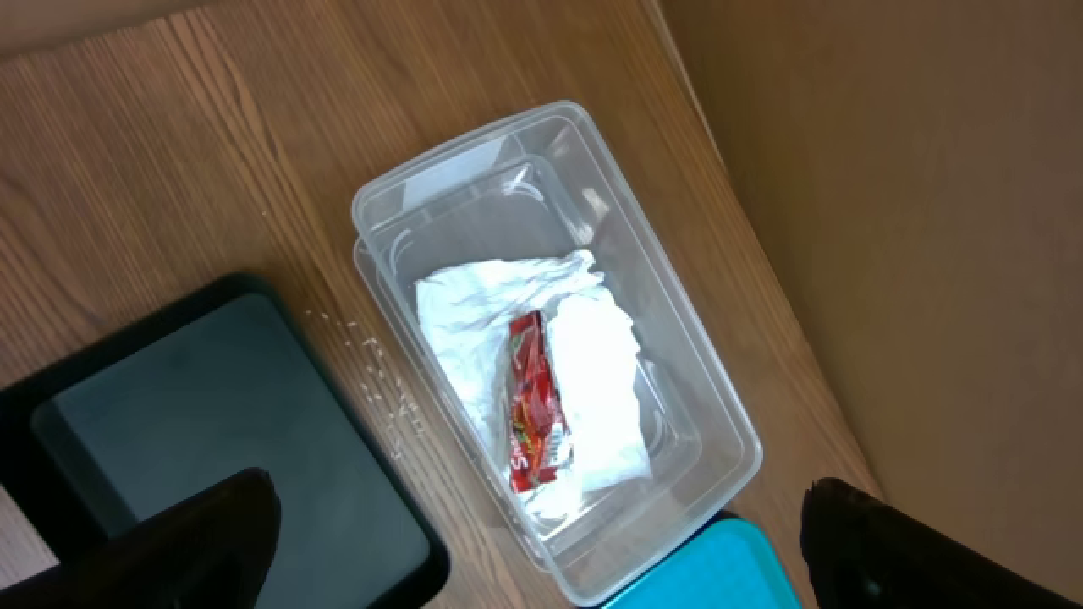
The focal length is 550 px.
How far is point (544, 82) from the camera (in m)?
0.503
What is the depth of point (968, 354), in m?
0.433
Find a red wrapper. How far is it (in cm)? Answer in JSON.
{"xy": [538, 428], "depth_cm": 41.3}
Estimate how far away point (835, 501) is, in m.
0.086
